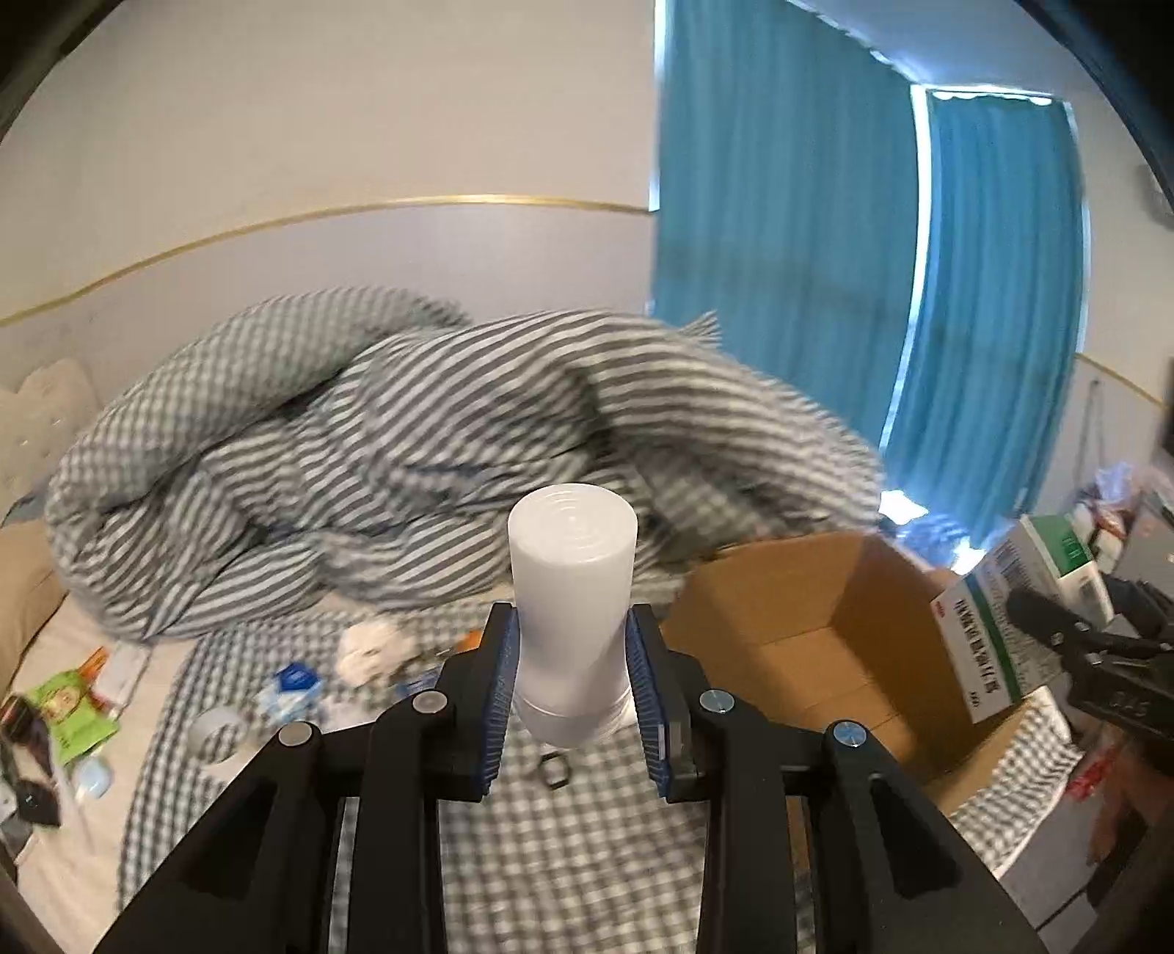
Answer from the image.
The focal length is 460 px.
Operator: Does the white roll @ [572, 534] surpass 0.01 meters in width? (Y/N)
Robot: Y.
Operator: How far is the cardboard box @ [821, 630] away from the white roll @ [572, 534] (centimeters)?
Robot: 52.6
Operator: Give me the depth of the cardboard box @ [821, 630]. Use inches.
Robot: 19.5
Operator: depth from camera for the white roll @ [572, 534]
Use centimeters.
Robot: 10.6
